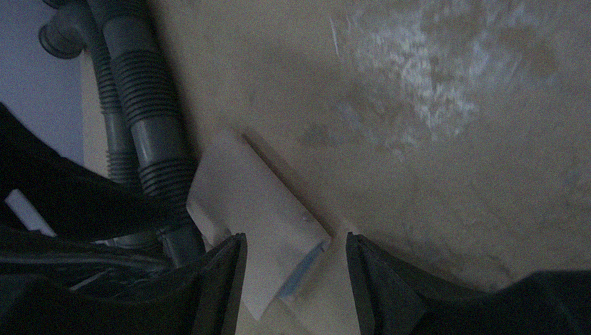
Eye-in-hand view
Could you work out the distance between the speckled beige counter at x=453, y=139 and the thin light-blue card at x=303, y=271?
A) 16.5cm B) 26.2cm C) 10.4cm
C
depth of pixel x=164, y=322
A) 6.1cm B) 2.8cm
A
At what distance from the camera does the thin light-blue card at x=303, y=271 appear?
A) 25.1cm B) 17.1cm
B
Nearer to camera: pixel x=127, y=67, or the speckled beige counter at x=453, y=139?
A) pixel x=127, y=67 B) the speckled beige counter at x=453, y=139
B
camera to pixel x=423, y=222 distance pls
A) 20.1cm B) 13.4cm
B
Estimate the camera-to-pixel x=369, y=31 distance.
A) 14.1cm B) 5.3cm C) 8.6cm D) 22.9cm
A
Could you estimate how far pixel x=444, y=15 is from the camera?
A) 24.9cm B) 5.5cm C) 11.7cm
C
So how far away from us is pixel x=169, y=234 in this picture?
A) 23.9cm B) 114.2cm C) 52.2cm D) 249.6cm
A
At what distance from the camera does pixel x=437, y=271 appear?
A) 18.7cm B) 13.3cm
B
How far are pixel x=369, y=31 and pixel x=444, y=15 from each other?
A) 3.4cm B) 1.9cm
A
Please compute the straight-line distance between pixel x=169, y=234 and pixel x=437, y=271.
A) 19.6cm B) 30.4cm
A
